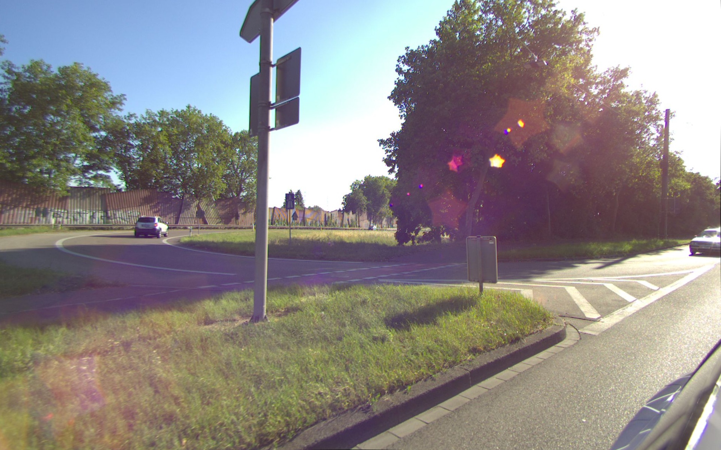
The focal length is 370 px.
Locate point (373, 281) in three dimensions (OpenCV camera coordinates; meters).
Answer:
(0.45, 1.51, 9.56)

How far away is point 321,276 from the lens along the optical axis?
10650 millimetres

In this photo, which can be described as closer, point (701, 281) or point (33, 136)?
point (701, 281)

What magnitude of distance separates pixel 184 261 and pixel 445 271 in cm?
958

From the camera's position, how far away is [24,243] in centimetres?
1811

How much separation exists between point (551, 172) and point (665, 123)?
714 inches

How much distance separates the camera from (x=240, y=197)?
65908mm

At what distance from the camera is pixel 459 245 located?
2299 centimetres

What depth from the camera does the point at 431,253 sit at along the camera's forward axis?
1926 cm

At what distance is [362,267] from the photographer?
1312cm

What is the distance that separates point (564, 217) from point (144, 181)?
162 feet

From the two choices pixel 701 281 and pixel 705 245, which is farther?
pixel 705 245

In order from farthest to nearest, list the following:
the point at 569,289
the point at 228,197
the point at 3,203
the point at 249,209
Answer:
1. the point at 249,209
2. the point at 228,197
3. the point at 3,203
4. the point at 569,289

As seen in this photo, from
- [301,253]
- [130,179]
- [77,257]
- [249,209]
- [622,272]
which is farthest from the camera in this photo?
[249,209]

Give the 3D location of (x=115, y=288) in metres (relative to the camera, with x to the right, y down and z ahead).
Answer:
(-5.36, 1.45, 8.32)

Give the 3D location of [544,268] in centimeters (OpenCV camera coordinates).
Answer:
(648, 159, 1278)

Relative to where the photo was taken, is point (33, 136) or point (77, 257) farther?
point (33, 136)

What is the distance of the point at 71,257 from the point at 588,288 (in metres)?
17.1

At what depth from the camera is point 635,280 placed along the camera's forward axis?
10.3 meters

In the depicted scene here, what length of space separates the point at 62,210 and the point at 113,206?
5.45 m

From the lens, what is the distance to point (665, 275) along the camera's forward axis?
432 inches

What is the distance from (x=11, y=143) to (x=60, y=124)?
16.2ft

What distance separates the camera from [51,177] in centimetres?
3893
